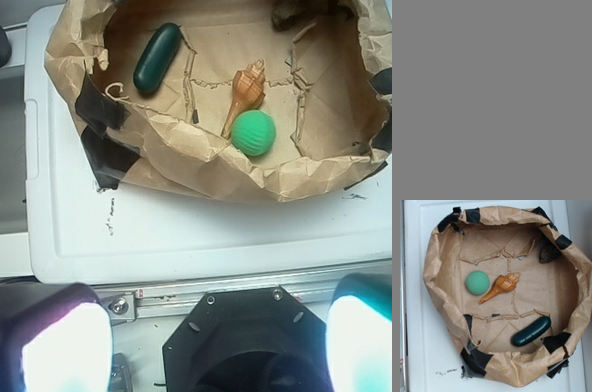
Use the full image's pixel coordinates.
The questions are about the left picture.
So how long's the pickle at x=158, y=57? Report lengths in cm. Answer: approximately 7.3cm
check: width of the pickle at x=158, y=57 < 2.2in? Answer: yes
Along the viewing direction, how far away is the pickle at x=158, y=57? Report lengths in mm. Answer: approximately 273mm
